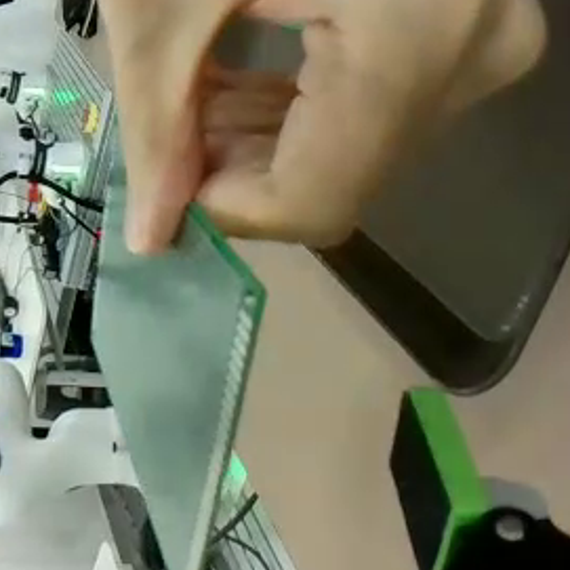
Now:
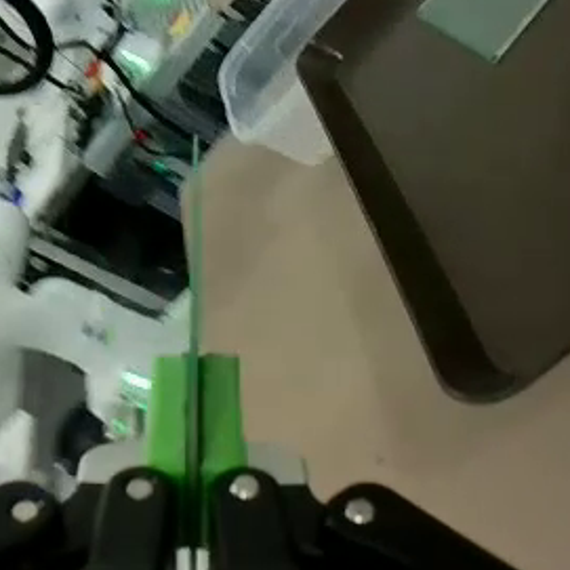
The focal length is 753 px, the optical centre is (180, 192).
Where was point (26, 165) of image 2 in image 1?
[14, 308]
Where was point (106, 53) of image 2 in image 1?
[36, 175]
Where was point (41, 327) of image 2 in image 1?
[71, 463]
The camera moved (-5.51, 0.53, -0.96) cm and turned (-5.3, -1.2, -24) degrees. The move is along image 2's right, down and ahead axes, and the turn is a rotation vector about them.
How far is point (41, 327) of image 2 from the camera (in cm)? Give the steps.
In image 1: (71, 463)
Lens distortion: too large to triangulate
Estimated depth ≈ 101.1 cm
